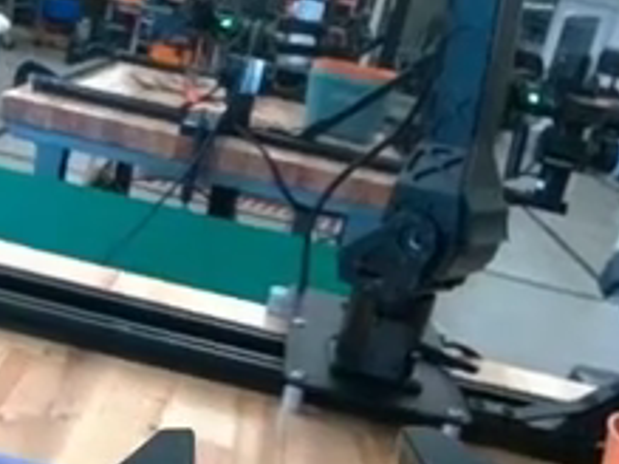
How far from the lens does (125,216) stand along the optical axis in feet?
5.040

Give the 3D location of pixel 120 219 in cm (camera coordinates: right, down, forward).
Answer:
(-32.3, -2.0, 153.7)

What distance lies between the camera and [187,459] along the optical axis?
3.66 inches

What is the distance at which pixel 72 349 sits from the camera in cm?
61.4

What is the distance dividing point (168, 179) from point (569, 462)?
3.877ft

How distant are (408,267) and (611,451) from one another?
170mm

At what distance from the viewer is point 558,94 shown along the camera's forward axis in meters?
1.853

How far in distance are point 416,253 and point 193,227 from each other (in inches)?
37.93

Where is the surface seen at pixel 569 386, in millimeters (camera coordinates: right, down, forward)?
(208, 126, 756)

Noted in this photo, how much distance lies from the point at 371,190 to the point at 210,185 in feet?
0.958

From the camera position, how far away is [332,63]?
2116mm

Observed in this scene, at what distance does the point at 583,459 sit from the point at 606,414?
0.035 meters

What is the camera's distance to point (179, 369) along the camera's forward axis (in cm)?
62.4

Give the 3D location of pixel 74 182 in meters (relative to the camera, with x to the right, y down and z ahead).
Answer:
(-0.415, -0.086, 1.596)

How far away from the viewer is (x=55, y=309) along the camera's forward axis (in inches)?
25.00

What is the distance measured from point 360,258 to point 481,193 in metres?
0.088

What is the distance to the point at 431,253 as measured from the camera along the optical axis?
1.942 ft

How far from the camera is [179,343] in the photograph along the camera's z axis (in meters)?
0.625
